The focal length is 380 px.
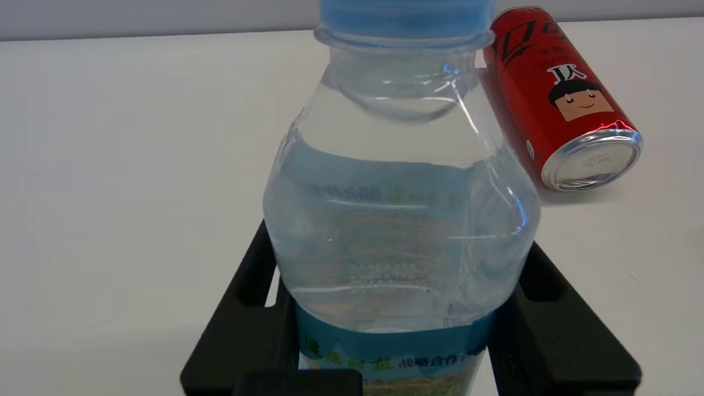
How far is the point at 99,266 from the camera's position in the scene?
0.21 m

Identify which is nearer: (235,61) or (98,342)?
(98,342)

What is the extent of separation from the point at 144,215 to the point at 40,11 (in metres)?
0.24

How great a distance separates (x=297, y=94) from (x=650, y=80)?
1.041 ft

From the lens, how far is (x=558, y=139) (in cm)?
22.0

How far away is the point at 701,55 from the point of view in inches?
14.46

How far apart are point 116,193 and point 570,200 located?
11.56 inches

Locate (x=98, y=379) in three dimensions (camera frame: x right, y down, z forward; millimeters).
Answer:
(-116, 83, 171)

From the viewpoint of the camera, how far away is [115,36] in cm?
35.1

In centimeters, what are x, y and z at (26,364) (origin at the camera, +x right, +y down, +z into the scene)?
(-15.1, 7.8, 17.5)

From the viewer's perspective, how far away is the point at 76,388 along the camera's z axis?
169mm

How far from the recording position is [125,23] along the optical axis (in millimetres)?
345

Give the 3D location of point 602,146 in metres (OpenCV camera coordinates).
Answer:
(0.144, -0.030, 0.213)

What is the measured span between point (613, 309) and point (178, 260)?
24.1cm

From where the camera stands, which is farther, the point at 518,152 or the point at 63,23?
the point at 63,23

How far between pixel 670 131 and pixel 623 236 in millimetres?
130

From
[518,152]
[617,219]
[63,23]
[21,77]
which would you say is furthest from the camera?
[63,23]

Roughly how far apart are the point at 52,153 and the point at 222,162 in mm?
116

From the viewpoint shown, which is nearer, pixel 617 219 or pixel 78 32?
pixel 617 219

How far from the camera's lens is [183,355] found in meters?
0.18

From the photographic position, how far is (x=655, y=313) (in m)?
0.20

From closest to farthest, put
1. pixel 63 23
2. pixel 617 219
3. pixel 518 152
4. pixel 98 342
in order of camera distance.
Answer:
pixel 98 342 < pixel 617 219 < pixel 518 152 < pixel 63 23

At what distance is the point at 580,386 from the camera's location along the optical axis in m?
0.07
